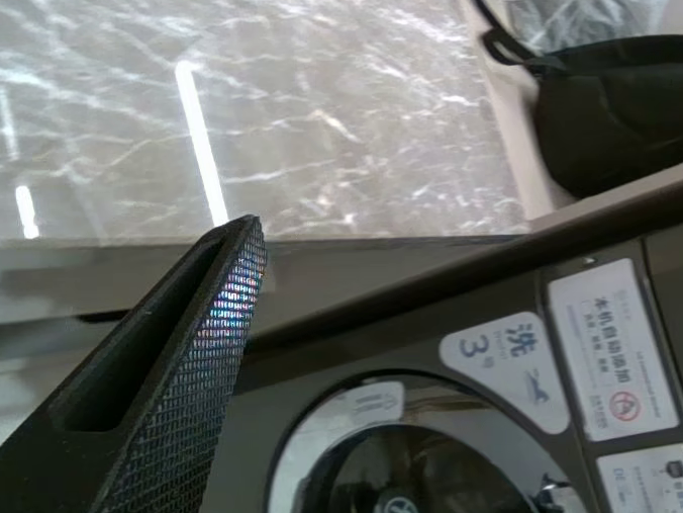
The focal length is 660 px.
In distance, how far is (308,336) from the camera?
3.237 feet

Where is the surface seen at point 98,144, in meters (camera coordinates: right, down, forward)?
(-0.121, -0.057, 0.359)

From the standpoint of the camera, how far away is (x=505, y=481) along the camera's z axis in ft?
2.559

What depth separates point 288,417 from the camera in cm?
98.1

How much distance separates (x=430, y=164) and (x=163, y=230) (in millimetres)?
312

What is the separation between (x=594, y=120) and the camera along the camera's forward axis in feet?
2.555

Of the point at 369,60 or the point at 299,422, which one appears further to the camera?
the point at 299,422

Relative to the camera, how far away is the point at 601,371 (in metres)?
0.684

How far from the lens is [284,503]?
97.5cm

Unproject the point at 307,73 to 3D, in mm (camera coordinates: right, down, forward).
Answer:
(-23, -140, 515)

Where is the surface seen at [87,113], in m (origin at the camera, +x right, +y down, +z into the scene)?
(-0.126, -0.072, 0.360)

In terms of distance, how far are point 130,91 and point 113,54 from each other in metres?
0.022

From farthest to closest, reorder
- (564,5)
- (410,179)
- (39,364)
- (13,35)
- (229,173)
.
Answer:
(39,364), (564,5), (410,179), (229,173), (13,35)

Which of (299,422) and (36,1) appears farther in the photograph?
(299,422)

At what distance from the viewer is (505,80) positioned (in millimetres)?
835

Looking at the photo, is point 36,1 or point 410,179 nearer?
point 36,1

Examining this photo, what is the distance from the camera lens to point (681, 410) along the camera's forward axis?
630 millimetres

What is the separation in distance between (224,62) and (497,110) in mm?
431

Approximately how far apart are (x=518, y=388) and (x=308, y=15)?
467 mm

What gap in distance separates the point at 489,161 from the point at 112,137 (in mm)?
453

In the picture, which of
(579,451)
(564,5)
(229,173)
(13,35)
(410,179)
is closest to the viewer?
(13,35)

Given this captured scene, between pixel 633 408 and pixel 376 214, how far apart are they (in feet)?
1.221

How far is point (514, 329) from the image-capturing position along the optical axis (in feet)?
2.454
